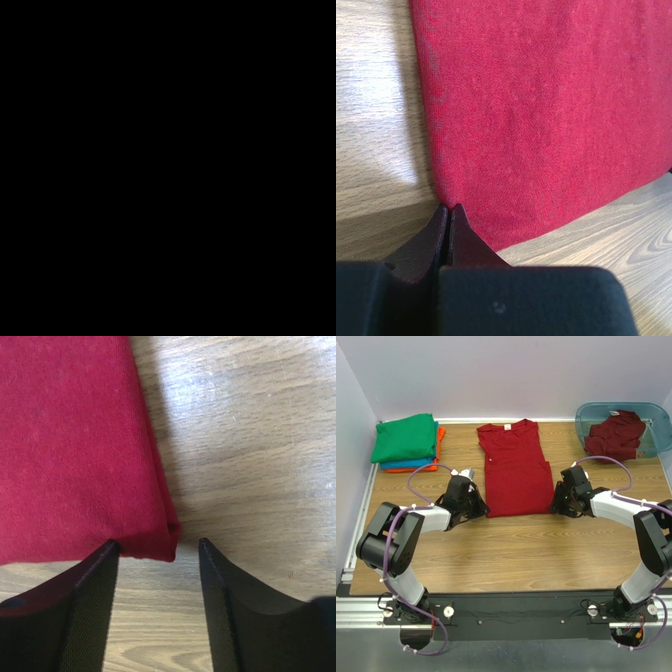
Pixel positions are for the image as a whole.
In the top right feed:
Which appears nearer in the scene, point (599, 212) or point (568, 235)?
point (568, 235)

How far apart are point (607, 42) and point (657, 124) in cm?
8.7

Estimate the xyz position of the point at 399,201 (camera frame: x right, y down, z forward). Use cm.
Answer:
(-4.8, 1.6, 13.5)

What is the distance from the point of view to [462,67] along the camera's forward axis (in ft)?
0.461

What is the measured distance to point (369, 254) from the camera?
0.423 ft

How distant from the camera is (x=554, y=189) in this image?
19.0 centimetres

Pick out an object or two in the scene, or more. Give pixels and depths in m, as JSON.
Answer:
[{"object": "shirt", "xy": [556, 105], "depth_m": 0.182}]

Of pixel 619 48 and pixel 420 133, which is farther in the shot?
pixel 619 48

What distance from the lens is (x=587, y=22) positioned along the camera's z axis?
0.620 ft

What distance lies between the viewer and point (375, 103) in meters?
0.121

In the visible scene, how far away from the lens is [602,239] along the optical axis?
9.98 inches

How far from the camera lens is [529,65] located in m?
0.165

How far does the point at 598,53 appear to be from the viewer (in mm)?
203

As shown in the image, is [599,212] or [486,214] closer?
[486,214]

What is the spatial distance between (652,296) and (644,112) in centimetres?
20.7

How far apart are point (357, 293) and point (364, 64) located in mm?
110

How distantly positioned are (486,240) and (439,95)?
0.262 ft

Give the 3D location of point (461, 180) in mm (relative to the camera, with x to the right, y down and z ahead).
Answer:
(-22, 6, 148)
